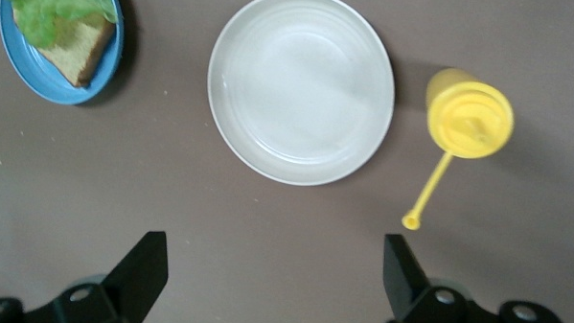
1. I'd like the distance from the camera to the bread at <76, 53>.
46 centimeters
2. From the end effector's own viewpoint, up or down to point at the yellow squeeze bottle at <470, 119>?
up
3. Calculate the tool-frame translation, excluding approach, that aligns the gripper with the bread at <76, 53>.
27 centimeters to the left, then 9 centimeters up
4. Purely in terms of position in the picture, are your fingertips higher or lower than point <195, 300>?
higher
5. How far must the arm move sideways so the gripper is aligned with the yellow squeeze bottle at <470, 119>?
11 centimeters to the right
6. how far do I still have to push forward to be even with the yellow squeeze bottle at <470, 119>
5 centimeters
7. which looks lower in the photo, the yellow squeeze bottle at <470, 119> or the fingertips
the fingertips
